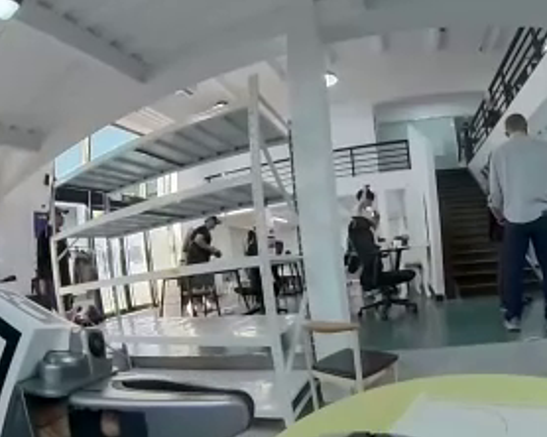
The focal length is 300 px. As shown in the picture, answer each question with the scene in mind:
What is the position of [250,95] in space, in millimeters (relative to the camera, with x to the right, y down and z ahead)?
(-140, -661, 1672)

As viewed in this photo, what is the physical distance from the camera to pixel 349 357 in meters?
1.477

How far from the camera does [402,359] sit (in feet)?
5.557

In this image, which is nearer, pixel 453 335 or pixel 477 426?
pixel 477 426

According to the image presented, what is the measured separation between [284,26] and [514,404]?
2.615m

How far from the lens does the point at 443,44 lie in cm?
649.1

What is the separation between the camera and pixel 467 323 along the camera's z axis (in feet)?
6.614

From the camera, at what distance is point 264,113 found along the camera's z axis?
1.912 meters

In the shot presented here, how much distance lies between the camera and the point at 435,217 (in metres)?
3.296

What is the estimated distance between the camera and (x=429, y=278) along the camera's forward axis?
11.461 ft

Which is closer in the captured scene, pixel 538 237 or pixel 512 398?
pixel 512 398

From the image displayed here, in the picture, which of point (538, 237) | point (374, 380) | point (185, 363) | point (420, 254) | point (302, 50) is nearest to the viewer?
point (374, 380)

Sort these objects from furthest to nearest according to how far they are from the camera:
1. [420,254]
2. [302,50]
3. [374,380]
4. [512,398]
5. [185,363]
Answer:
[420,254], [185,363], [302,50], [374,380], [512,398]

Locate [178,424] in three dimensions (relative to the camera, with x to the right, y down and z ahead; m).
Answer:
(-0.063, 0.113, 0.152)

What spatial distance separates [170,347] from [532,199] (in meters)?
3.467

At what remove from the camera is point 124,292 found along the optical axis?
7129mm

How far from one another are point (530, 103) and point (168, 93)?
4102mm

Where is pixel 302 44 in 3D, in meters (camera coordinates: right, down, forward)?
(0.142, -1.279, 2.157)

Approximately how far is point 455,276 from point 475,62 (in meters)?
6.318

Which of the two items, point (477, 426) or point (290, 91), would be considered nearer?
point (477, 426)

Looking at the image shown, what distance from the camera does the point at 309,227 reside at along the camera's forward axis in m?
1.965

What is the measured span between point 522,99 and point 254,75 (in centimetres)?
371.8

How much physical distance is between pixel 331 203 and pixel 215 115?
0.877 meters
